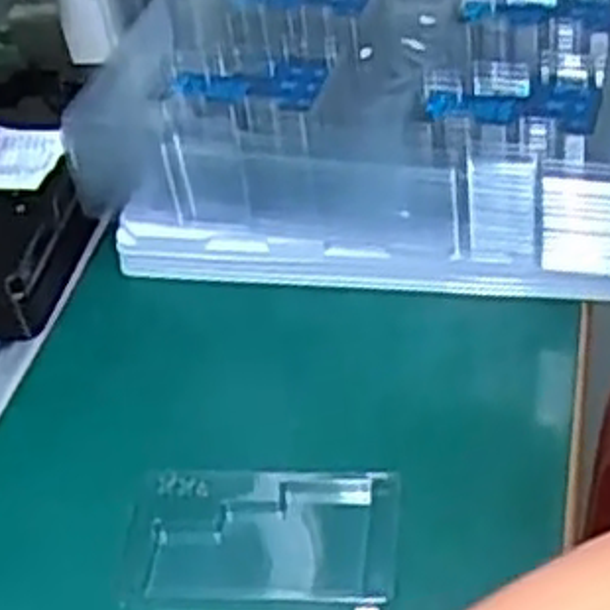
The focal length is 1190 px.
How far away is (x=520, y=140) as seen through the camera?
1.989 ft

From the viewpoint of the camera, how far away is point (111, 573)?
0.55 meters

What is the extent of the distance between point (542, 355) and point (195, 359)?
0.19 metres

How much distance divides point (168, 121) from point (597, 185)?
237 millimetres

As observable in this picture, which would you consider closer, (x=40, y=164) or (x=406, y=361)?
(x=406, y=361)

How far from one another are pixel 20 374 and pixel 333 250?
0.18 m

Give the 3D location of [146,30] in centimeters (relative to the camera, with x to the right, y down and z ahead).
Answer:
(-9.7, -16.9, 74.0)

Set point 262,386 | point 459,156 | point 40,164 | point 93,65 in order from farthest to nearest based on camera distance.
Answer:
point 93,65
point 40,164
point 262,386
point 459,156

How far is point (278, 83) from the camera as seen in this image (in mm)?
681

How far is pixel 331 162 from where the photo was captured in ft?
2.05

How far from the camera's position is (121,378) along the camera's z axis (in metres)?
0.65

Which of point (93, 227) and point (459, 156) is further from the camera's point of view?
point (93, 227)

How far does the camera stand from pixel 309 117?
64.4cm

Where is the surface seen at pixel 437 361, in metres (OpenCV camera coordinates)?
(0.073, 0.031, 0.653)

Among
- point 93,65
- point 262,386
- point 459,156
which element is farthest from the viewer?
point 93,65

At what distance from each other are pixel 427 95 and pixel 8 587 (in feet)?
1.08

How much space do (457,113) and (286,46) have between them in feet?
0.37

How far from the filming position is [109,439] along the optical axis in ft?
2.02

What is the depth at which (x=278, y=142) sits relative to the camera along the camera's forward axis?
62.9 cm

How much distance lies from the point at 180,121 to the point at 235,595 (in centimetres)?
26.1

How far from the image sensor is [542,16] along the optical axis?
689 mm

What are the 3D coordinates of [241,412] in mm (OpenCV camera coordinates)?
(-34, 58, 647)

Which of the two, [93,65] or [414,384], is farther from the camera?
[93,65]
